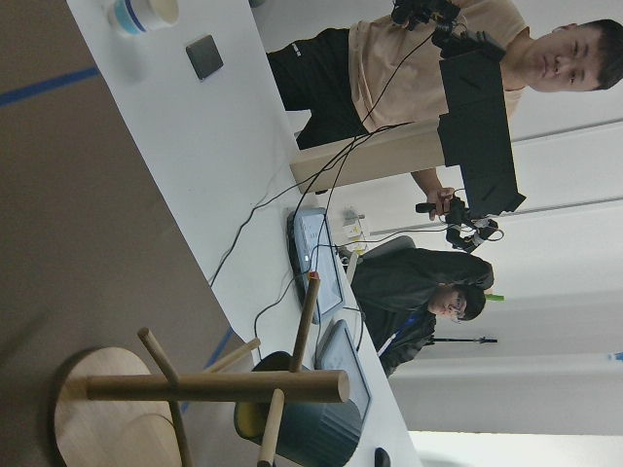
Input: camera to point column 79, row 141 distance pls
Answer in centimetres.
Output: about 50.8cm
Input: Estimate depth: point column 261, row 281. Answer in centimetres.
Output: about 101.1cm
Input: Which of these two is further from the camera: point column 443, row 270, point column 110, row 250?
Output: point column 443, row 270
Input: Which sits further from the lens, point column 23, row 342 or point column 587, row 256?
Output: point column 587, row 256
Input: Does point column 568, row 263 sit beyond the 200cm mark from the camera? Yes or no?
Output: yes
